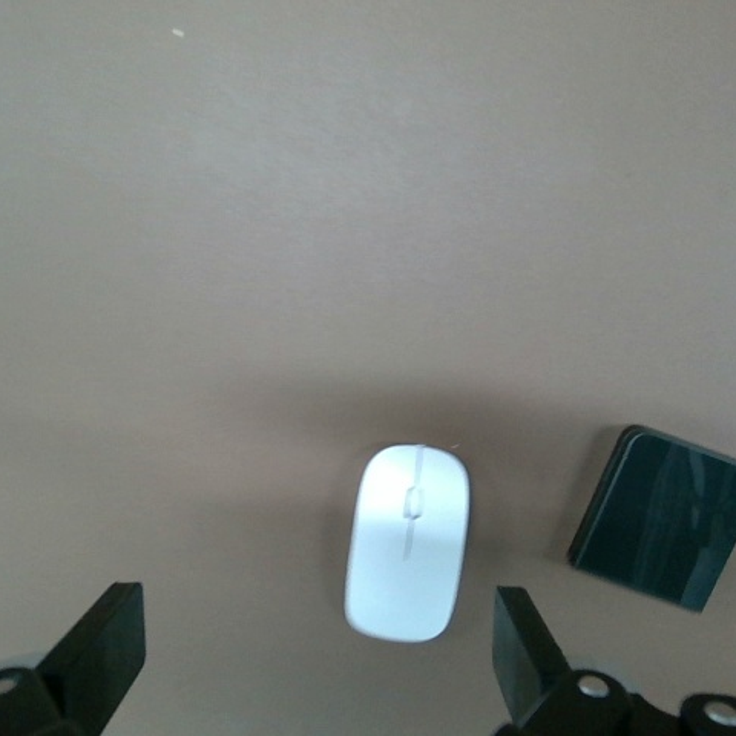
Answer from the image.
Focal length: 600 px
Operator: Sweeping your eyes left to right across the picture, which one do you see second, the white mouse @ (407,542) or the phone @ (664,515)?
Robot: The phone.
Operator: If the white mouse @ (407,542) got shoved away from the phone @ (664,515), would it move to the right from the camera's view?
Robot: No.
